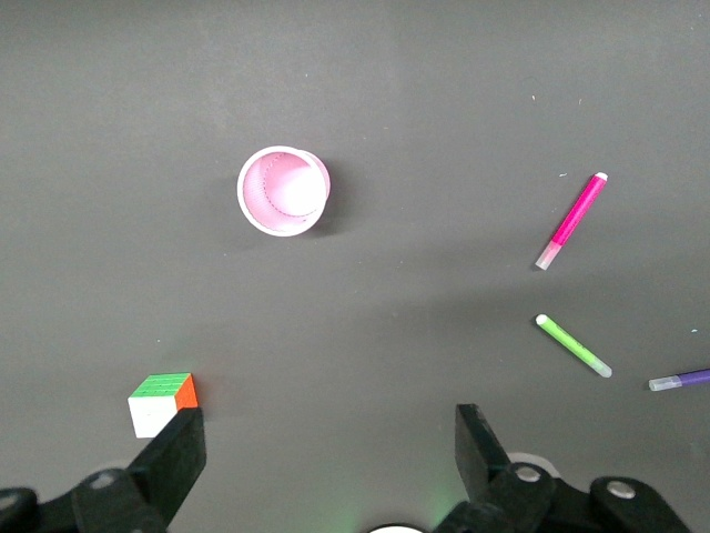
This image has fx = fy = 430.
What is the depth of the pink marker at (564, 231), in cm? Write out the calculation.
Real span ≈ 13.4 cm
Edge pixels: (540, 268), (603, 174)
Apparent span = √((603 − 540)² + (268 − 174)²) = 113 px
Distance from the camera = focal length × real span ÷ apparent span = 430 × 13.4 ÷ 113 = 51.0 cm
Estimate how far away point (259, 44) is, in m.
0.484
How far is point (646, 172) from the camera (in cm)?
51.5
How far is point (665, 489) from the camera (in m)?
0.636
